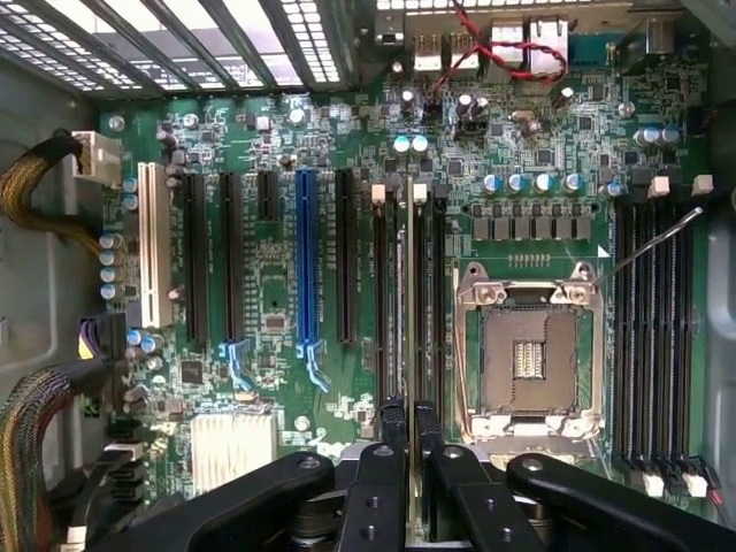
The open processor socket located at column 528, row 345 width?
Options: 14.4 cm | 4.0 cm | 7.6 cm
7.6 cm
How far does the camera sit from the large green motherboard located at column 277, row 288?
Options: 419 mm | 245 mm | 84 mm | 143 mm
245 mm
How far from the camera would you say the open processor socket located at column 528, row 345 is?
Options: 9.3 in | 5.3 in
9.3 in
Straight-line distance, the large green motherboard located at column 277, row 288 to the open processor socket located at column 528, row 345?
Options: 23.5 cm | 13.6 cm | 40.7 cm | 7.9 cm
13.6 cm
